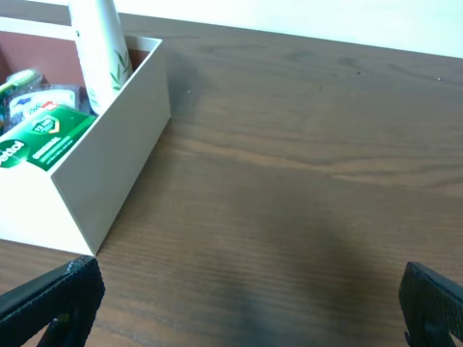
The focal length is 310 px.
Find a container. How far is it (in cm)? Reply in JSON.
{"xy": [118, 183], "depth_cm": 26.1}
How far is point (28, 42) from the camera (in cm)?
32.4
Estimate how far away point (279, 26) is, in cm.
56.2
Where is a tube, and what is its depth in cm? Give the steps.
Position in the image: (97, 48)
Opposite edges: (80, 58), (127, 48)
Size in the image = √((127 − 80)² + (58 − 48)²) = 48 px
Physical size ≈ 4.1 cm
Distance from the camera = focal length × physical size ÷ size in the image = 310 × 4.1 ÷ 48 = 26.5 cm
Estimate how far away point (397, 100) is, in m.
0.434
